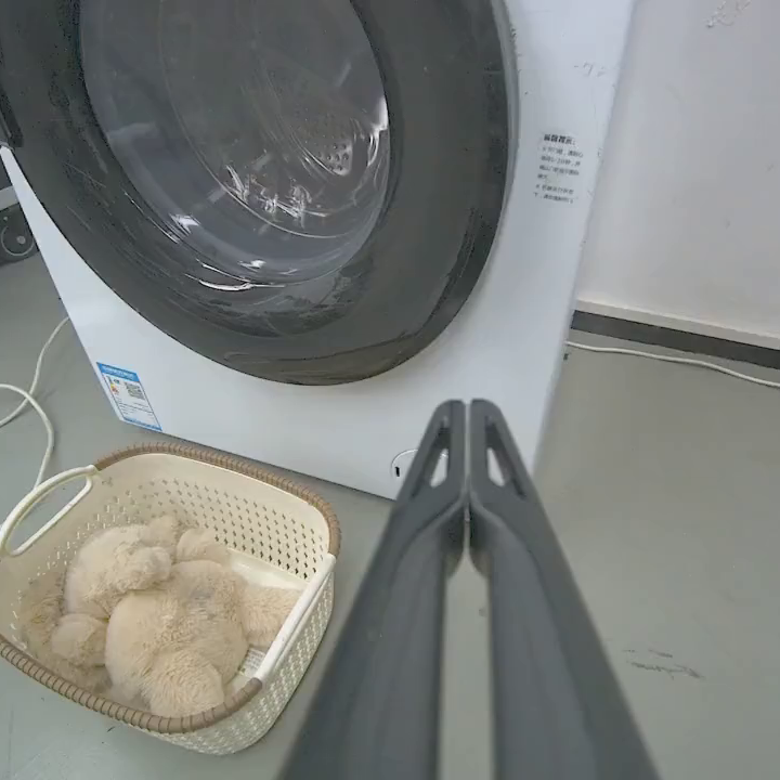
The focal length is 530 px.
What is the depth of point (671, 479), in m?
0.782
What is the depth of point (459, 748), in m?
0.497
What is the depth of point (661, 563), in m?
0.674
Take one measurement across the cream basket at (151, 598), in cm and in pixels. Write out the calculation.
Real size ≈ 25.7 cm
Endpoints: (102, 713), (214, 453)
Apparent size = √((214 − 102)² + (713 − 453)²) = 283 px
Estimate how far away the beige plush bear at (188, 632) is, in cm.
49.3
